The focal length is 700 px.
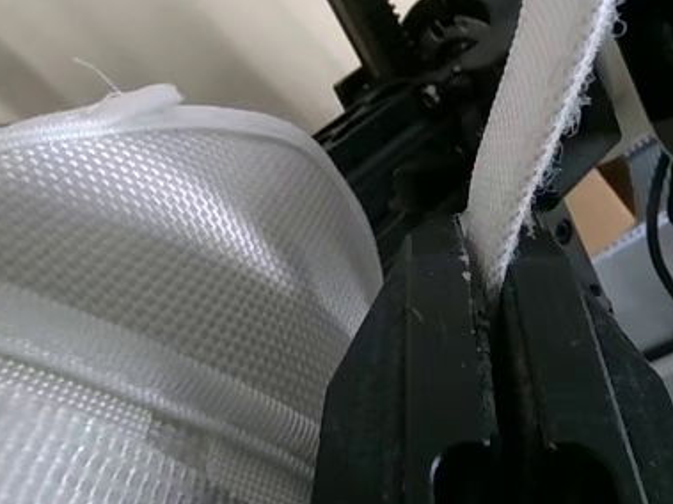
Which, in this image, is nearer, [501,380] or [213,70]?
[501,380]

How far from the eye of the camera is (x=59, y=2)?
183 mm

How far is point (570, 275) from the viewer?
0.240ft

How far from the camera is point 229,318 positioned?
95 mm

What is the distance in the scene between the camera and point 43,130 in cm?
9.5

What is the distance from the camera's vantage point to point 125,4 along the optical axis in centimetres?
20.3

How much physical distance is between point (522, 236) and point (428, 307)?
0.018m

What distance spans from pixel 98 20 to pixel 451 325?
16.1 centimetres

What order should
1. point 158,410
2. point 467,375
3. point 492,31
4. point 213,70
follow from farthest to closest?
point 213,70 > point 492,31 > point 158,410 > point 467,375

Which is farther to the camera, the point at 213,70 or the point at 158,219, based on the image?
the point at 213,70

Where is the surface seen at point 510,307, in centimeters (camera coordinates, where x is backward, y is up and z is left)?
(-7.0, -0.6, -1.8)

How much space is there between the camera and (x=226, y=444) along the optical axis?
8.6 centimetres

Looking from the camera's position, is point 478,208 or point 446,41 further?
point 446,41

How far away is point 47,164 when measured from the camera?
0.092 m

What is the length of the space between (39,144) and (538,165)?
2.51 inches

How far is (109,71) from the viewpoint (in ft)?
0.608

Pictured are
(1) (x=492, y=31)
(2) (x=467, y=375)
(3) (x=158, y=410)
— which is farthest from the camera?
(1) (x=492, y=31)

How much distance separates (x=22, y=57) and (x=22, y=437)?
11.8 cm

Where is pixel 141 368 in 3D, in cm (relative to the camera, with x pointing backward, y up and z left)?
(-8.5, -1.3, 2.2)

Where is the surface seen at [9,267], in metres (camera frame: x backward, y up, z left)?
(-0.088, -0.002, 0.039)

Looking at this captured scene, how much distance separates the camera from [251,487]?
85mm
